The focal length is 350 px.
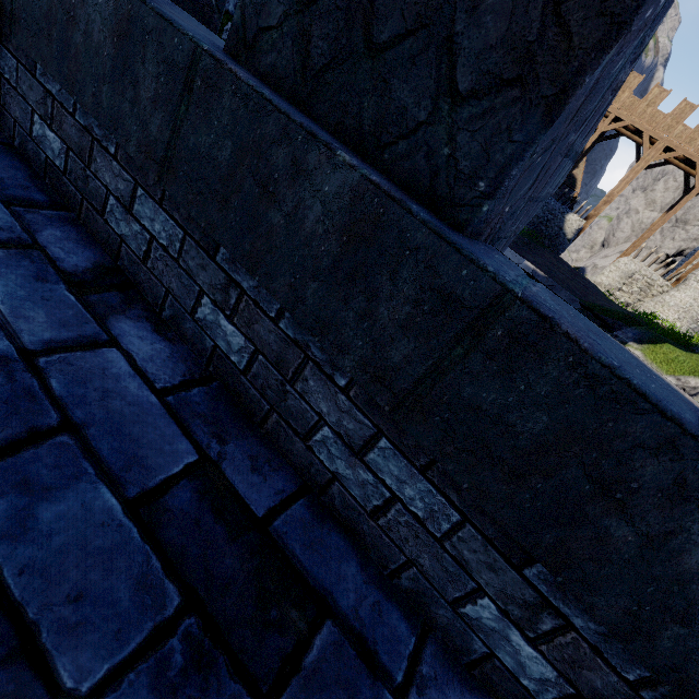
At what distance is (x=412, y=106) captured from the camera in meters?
1.17

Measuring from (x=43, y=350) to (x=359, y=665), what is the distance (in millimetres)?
1476

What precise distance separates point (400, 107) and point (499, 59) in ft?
1.04

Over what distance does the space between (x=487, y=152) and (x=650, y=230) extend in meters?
34.9

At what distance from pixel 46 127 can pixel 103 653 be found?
2.34m

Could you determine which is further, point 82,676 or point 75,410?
point 75,410

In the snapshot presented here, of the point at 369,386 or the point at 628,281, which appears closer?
the point at 369,386

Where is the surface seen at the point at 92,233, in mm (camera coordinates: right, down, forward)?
(-1332, -603, 1811)

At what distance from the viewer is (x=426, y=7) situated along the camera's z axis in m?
1.09

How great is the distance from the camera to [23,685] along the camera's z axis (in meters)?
0.71

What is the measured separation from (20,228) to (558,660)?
2.61m

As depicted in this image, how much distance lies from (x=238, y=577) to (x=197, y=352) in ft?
3.05

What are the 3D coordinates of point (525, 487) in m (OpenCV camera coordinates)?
(0.49, 0.39, 0.97)

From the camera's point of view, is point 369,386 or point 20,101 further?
point 20,101

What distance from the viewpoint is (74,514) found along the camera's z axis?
93cm

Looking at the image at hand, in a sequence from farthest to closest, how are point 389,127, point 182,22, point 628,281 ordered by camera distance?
point 628,281 > point 182,22 > point 389,127

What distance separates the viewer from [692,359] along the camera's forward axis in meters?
14.7

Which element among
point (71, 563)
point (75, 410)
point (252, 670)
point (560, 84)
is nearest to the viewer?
point (71, 563)

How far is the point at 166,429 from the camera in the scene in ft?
4.13

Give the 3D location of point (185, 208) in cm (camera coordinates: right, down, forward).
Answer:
(-67, -57, 142)

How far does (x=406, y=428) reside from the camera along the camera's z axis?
3.68 feet

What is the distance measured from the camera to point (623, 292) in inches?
1085

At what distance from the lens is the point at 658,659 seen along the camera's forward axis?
898 millimetres
